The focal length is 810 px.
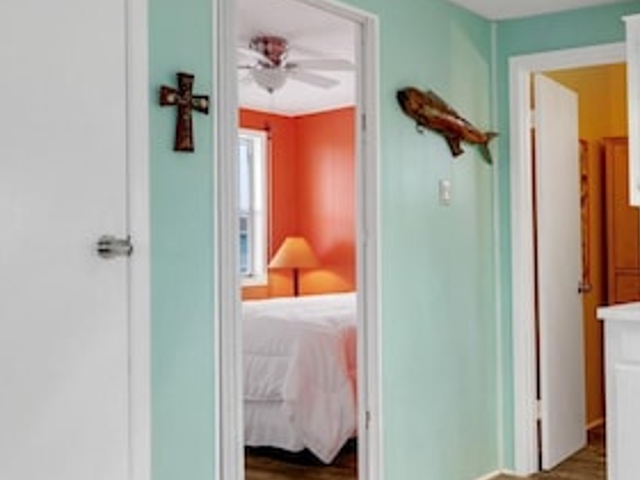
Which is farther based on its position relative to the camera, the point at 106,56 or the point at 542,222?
the point at 542,222

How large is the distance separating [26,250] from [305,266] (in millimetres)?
5192

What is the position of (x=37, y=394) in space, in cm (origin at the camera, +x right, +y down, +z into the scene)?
(-70, 39, 226)

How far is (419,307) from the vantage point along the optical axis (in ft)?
11.8

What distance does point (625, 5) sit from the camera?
3.66m

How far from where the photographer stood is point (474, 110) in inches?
158

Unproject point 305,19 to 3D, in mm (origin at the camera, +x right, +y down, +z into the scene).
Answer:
(-63, -1191, 4438)

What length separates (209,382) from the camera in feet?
8.87

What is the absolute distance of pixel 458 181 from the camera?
388 cm

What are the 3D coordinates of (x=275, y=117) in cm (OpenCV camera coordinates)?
(-38, -114, 772)

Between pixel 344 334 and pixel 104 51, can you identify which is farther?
pixel 344 334

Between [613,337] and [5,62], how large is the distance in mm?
2274

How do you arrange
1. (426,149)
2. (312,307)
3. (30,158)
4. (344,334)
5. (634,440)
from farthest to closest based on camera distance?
(312,307), (344,334), (426,149), (634,440), (30,158)

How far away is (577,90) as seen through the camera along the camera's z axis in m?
4.83

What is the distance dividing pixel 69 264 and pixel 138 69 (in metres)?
0.60

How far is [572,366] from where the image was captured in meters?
4.33

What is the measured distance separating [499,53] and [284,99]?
3088 millimetres

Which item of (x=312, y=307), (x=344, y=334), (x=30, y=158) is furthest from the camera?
(x=312, y=307)

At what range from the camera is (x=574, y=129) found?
4.50 meters

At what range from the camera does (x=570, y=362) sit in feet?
14.1

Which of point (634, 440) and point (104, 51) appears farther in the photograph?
point (634, 440)

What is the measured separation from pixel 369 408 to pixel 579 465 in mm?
1482

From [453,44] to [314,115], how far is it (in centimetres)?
390
